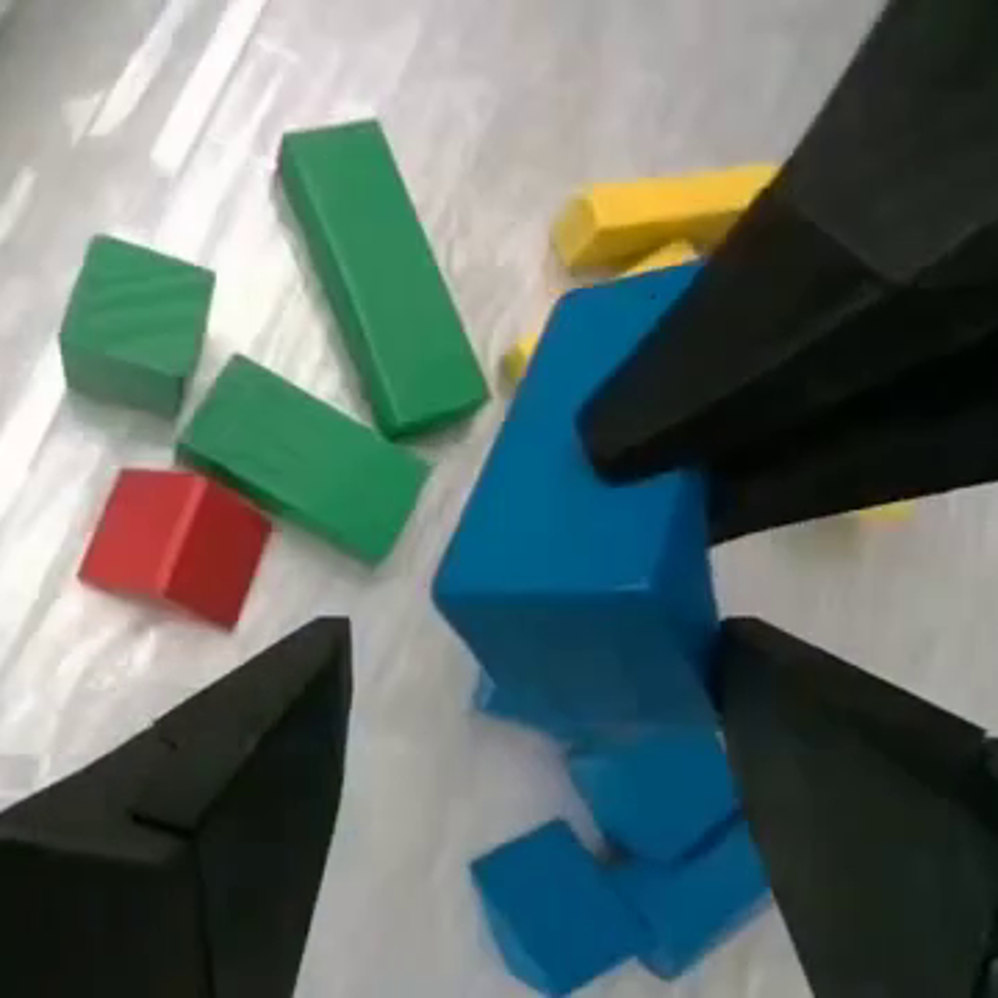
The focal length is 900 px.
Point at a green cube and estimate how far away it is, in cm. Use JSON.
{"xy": [142, 295], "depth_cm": 20.9}
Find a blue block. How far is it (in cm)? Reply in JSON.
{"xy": [566, 930], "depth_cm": 21.6}
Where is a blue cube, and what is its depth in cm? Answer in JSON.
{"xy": [697, 896], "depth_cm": 22.0}
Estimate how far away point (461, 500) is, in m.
0.254
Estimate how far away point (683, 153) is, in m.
0.304
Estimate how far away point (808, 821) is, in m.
0.082
